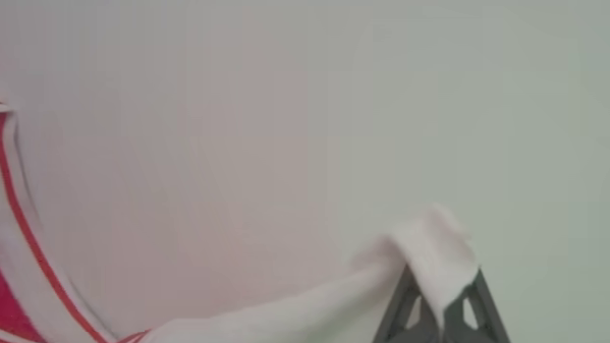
What's the depth of point <553, 320> in this frame? (Unit: meters)
Answer: 0.164 meters
How far does the camera sit from point <377, 114>? (Unit: meters)
Answer: 0.175 meters
What's the range from the camera to point <336, 30>? (Unit: meters)
Answer: 0.177 meters
Distance of point <574, 295> from the lens? (Unit: meters)
Answer: 0.160 meters
Distance, point <497, 44> to point <377, 114>? (Unit: meters)
Answer: 0.047 meters
Work out how far point <553, 320> is from point <574, 295>. (Unit: meters)
Answer: 0.012 meters
Point <204, 42> and point <336, 30>: distance? (Unit: meters)
Answer: 0.047 meters
Check whether the distance from the camera to point <204, 42> exceeds 0.31 meters. (Y/N)
Answer: N
